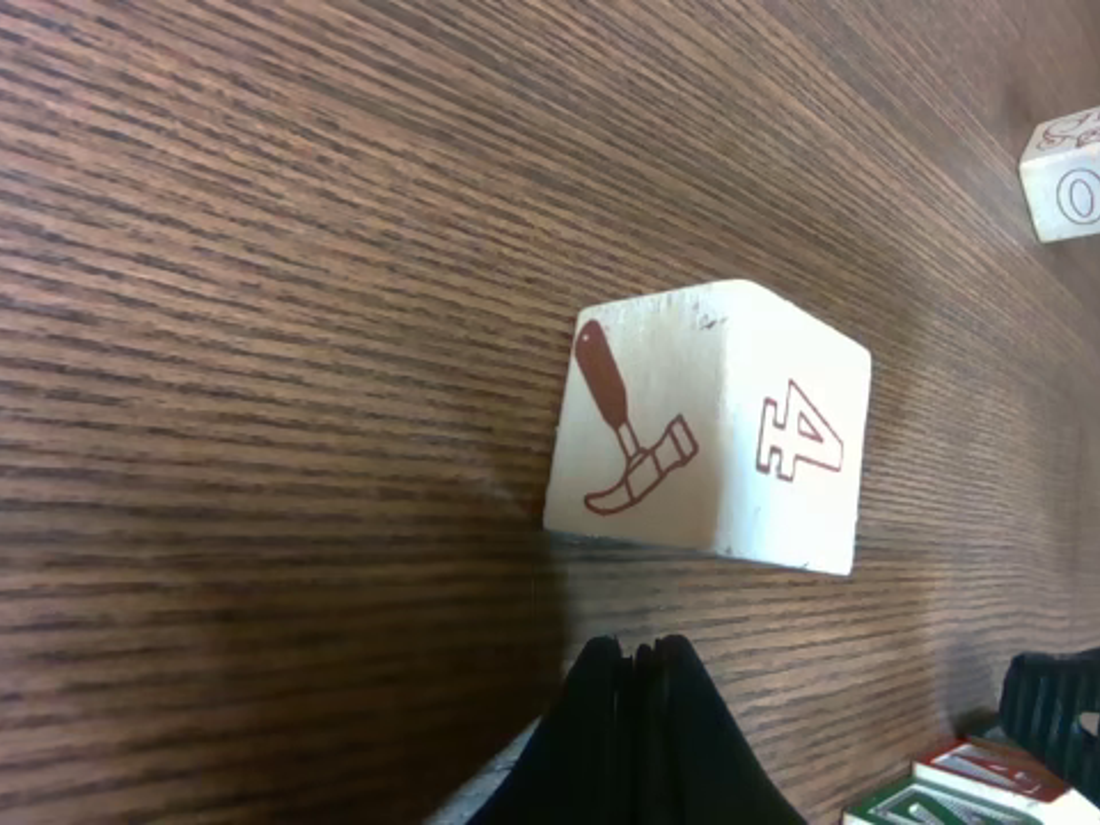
The real-world width of the pale cube located at column 711, row 436 is close to 3.9cm.
